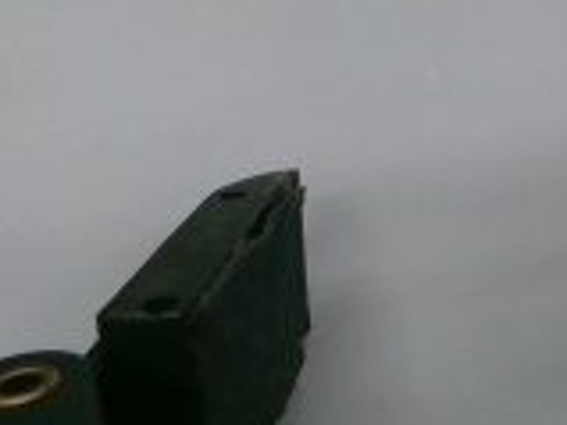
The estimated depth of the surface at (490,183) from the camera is 0.117 m.
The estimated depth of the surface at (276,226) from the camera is 0.084 m.
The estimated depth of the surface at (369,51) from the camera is 0.134 m.
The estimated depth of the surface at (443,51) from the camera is 0.130 m.
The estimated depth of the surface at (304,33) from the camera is 0.138 m.
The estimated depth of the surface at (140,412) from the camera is 0.069 m.
